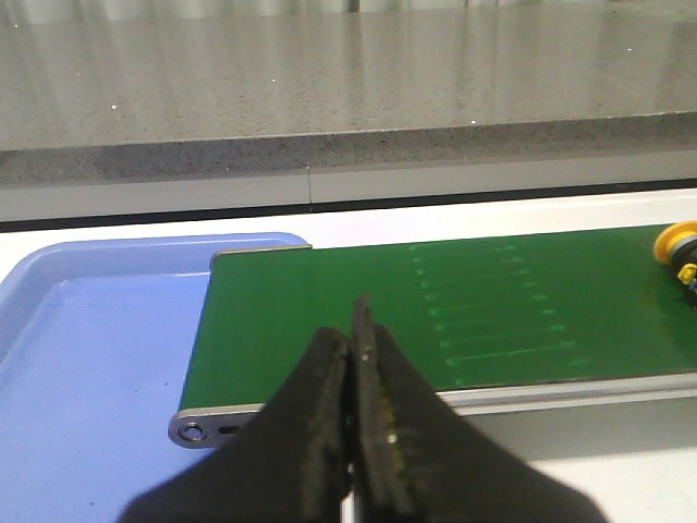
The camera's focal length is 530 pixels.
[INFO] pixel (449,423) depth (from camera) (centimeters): 8
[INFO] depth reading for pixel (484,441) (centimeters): 7
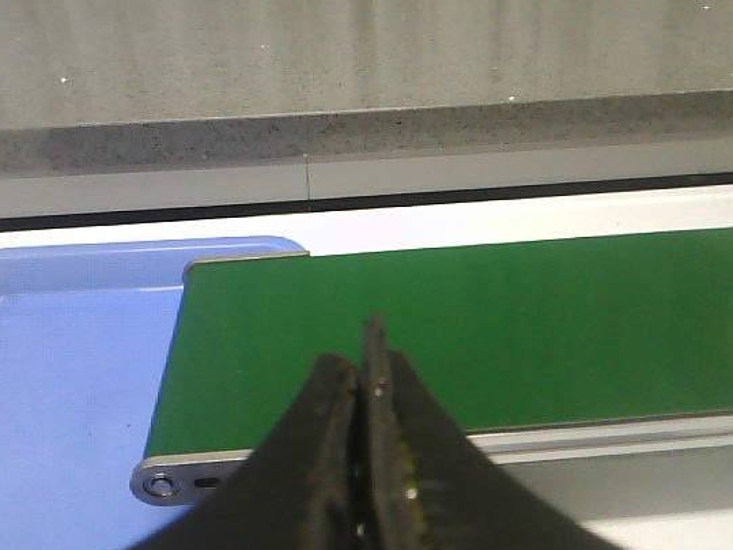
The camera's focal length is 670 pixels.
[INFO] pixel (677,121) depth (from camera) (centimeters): 57
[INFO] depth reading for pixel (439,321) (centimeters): 37
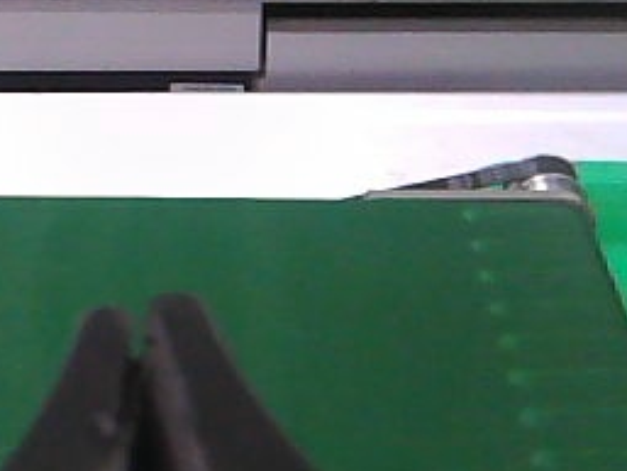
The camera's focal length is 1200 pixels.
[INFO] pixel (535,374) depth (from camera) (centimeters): 39
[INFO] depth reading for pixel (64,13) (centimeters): 59
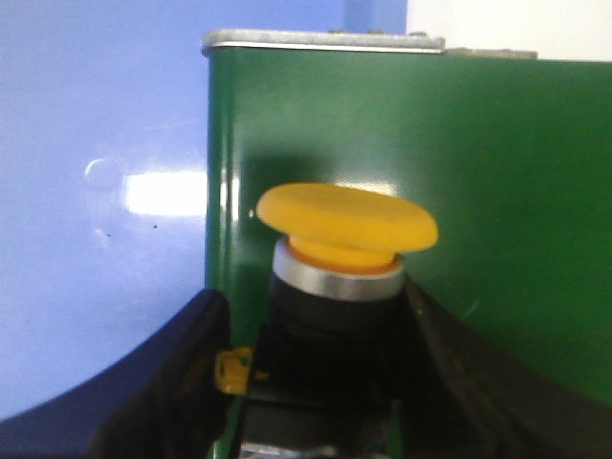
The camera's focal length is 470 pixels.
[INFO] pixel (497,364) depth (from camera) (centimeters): 8
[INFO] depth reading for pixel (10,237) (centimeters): 22
